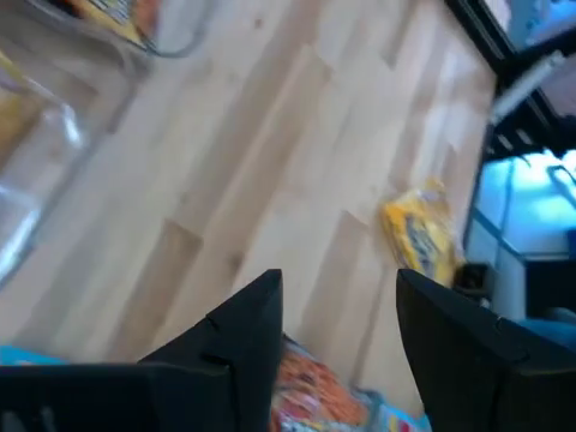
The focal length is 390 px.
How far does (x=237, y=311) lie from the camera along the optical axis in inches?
3.10

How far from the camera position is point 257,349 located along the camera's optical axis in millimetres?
73

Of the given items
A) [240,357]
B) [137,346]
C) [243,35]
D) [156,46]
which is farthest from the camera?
[243,35]

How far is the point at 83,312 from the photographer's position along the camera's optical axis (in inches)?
11.36

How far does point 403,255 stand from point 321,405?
22.5 cm

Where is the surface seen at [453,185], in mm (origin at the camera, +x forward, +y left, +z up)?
(614, -266, 49)

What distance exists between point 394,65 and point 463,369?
563 millimetres

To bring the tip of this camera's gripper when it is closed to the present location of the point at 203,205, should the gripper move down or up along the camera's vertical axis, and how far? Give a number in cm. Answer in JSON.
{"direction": "up", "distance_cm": 2.9}

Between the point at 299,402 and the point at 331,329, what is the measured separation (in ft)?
0.359

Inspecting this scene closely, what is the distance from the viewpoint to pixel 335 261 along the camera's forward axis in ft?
1.451

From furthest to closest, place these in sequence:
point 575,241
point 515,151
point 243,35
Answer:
1. point 575,241
2. point 515,151
3. point 243,35

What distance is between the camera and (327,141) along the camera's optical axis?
1.505 feet

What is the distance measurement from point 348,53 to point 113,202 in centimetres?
35.1

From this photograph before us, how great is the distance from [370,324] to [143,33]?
1.242ft

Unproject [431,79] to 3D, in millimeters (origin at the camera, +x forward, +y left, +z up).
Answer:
(613, -230, 218)

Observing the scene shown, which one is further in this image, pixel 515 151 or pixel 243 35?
pixel 515 151

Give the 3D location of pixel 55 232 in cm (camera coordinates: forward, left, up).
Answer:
(28.6, 16.7, -1.2)

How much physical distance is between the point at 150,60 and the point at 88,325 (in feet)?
0.739

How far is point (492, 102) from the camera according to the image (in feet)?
2.422

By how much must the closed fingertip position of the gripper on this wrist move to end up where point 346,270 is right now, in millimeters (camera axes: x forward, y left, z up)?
(342, -54, -43)

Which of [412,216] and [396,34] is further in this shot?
[396,34]

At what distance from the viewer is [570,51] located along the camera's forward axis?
25.86 inches

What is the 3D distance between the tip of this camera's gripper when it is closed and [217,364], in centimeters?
5.6

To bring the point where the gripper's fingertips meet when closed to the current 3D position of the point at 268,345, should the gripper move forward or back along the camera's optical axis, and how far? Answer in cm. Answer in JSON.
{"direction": "back", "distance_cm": 2.6}

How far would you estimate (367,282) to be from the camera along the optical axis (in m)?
0.468

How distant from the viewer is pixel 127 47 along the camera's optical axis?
1.093 feet

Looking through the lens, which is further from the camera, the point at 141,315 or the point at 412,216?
the point at 412,216
